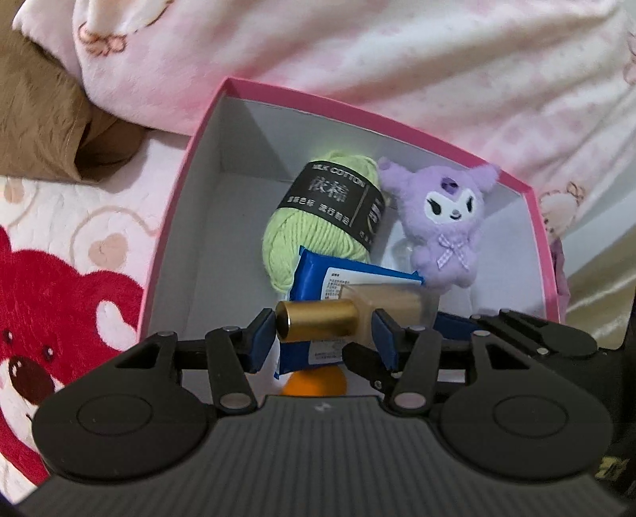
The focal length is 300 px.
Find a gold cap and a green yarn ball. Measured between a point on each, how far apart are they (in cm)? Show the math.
Gold cap: at (318, 325), depth ≈ 15.1 cm
Green yarn ball: at (318, 223), depth ≈ 18.5 cm
Difference across the image ≈ 5.5 cm
Depth difference = 18.5 - 15.1 = 3.4 cm
Total distance = sqrt(difference across the image^2 + depth difference^2) = sqrt(5.5^2 + 3.4^2) = 6.5 cm
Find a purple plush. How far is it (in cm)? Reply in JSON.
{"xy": [446, 223], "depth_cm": 20.4}
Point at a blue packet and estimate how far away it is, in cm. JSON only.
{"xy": [342, 279], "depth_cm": 18.2}
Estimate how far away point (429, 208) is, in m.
0.206
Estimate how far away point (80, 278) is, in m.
0.173
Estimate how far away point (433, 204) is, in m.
0.205
